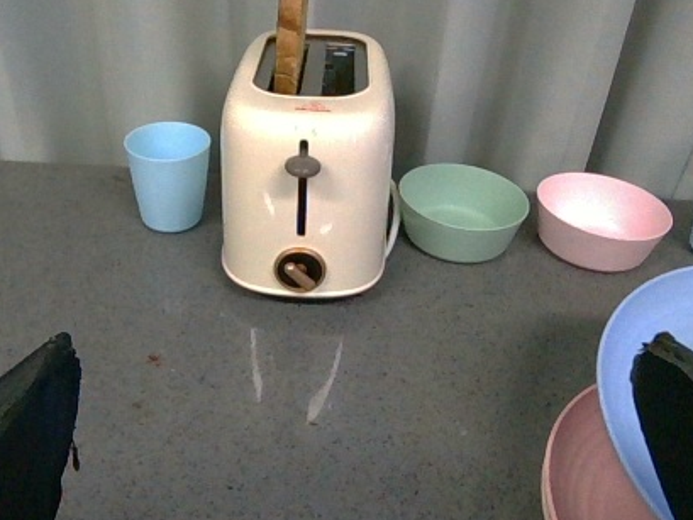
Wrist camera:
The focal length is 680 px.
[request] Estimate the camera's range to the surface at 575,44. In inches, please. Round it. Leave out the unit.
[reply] 25
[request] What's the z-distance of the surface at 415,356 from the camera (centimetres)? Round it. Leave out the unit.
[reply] 52
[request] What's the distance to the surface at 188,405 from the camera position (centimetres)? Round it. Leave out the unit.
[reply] 46
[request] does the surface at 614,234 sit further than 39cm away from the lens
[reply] yes
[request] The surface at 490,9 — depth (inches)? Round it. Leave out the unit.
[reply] 25
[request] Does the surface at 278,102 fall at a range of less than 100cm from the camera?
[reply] yes
